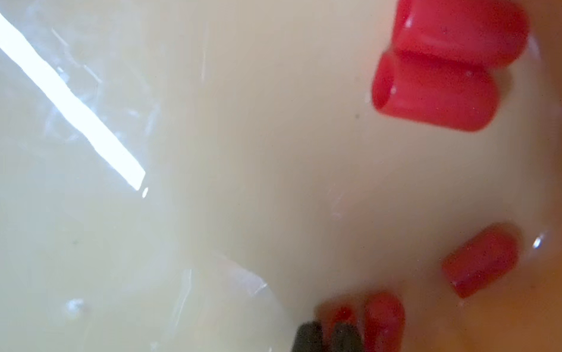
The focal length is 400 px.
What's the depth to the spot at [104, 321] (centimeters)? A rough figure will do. 10 centimeters
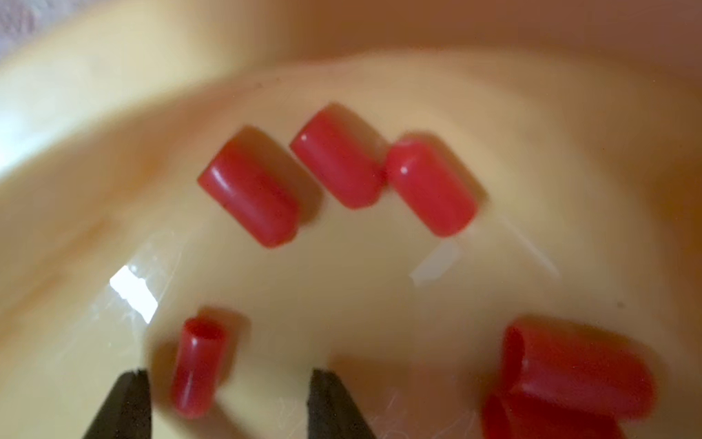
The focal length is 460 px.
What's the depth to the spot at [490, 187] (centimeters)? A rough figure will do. 10 centimeters
